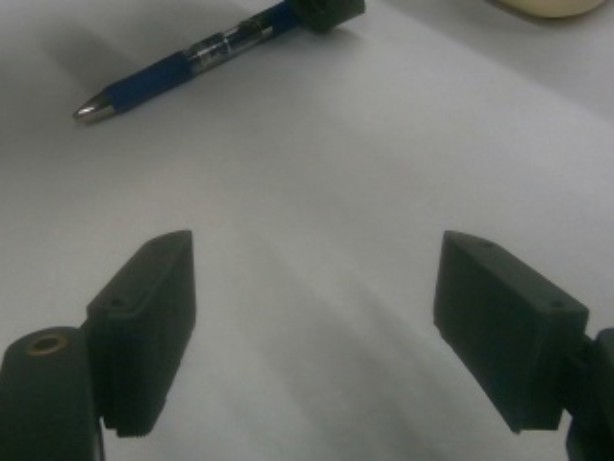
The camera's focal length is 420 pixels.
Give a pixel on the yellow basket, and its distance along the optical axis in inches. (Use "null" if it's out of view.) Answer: null
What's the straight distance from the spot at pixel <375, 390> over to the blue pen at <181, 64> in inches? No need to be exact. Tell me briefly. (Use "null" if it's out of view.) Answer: Around 6 inches, point to point.
